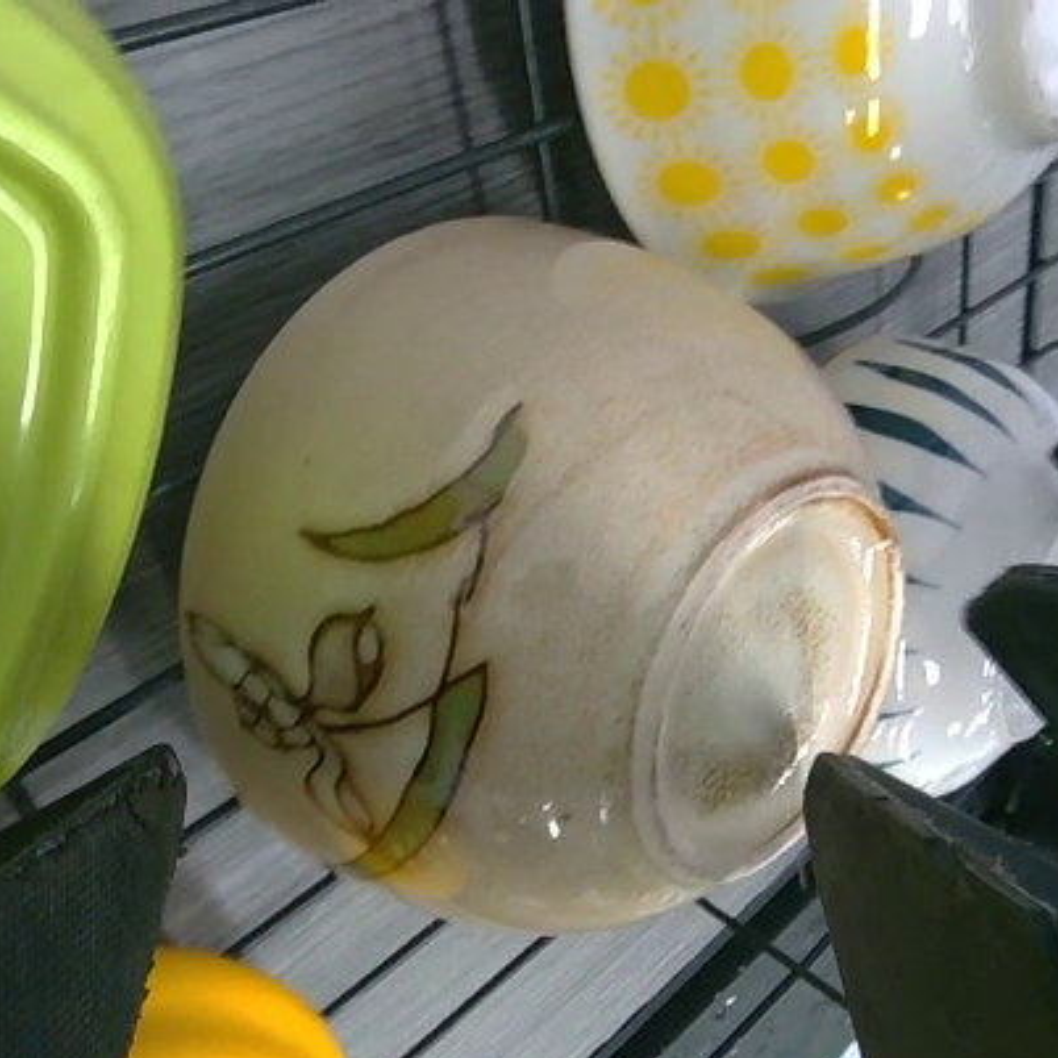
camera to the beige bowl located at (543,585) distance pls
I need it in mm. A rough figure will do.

121

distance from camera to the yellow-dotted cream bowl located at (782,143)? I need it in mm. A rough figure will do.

156

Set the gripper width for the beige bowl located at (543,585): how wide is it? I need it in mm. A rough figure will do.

105

